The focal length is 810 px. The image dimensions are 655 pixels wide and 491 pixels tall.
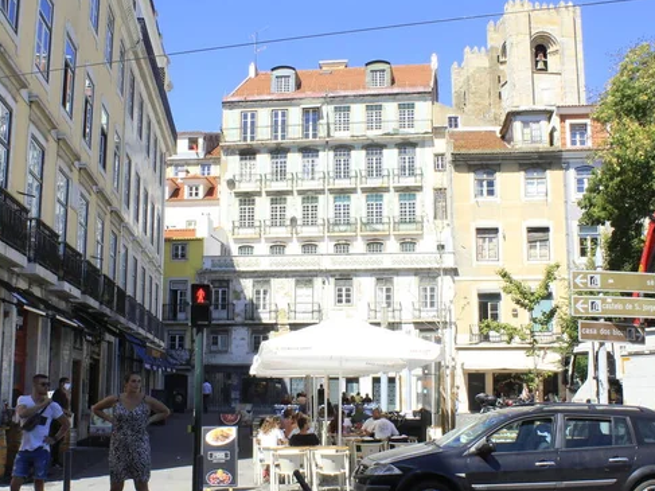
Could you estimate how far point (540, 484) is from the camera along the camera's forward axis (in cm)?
909

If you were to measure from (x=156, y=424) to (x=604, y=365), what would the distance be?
16430 millimetres

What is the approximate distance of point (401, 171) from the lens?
52824 mm

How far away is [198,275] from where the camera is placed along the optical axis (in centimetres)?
5035

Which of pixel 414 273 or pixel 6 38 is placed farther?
pixel 414 273

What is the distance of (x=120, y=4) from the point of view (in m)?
25.5

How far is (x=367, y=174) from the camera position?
53.2 meters

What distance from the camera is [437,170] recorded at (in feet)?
185

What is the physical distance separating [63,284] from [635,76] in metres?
15.6

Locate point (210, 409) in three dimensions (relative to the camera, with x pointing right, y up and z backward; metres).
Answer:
(-6.77, -9.50, -46.57)

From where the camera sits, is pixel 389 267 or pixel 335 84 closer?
pixel 389 267

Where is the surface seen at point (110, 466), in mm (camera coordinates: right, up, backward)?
(-2195, -2235, -8117)

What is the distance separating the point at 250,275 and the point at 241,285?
0.91 meters

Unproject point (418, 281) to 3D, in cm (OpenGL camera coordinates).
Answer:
(534, -213, -4748)

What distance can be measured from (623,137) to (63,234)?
551 inches

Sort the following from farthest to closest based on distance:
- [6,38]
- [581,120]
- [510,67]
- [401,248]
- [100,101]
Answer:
[510,67], [401,248], [581,120], [100,101], [6,38]

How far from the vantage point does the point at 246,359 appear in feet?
160

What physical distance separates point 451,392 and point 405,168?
3537cm

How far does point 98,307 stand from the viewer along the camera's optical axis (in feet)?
68.9

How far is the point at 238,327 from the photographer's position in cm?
4934

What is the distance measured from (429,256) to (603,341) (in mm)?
32912

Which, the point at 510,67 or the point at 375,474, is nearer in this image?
the point at 375,474

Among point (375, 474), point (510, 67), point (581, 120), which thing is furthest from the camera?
point (510, 67)
